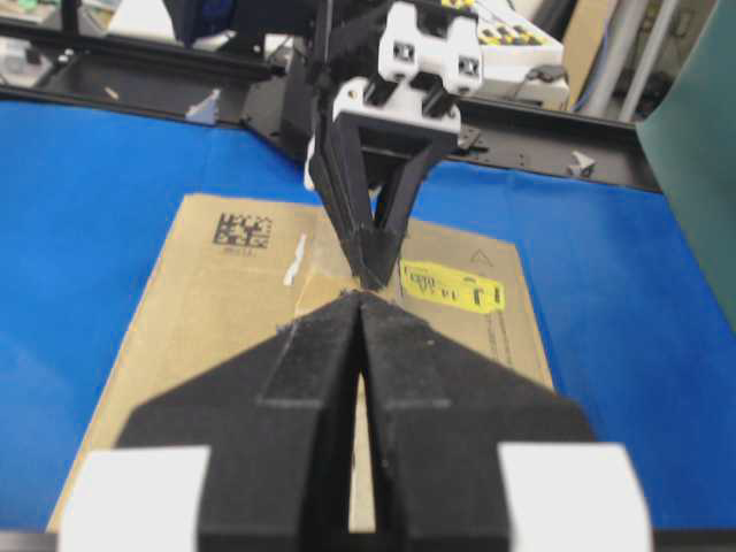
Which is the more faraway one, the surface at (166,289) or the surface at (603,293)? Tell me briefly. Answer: The more distant is the surface at (603,293).
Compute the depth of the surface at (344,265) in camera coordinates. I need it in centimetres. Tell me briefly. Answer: About 41.0 centimeters from the camera.
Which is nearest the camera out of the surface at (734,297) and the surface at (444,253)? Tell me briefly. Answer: Going with the surface at (444,253).
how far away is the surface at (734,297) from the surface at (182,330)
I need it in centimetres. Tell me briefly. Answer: 49.1 centimeters or so.
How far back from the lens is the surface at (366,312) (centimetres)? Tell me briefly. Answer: The camera is 13.1 centimeters from the surface at (366,312).
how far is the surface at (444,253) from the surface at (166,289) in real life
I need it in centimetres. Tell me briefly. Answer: Somewhere around 16.2 centimeters.
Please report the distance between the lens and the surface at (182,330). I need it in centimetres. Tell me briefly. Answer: About 35.4 centimeters.
